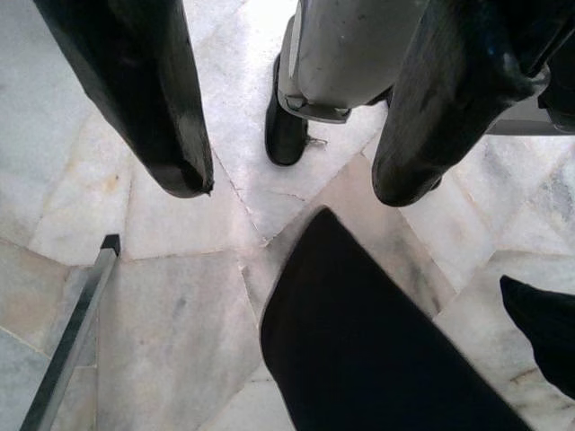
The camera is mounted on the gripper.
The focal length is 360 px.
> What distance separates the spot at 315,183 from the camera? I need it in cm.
In camera coordinates, the spot at 315,183 has a depth of 60.7 centimetres.
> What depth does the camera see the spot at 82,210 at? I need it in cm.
In camera coordinates, the spot at 82,210 has a depth of 58.9 centimetres.
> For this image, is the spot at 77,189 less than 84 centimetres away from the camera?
yes
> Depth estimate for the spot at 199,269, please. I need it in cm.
The camera is separated from the spot at 199,269 by 62.1 centimetres.
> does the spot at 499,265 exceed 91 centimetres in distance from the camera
no
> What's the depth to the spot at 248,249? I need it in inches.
The camera is separated from the spot at 248,249 by 24.7 inches.
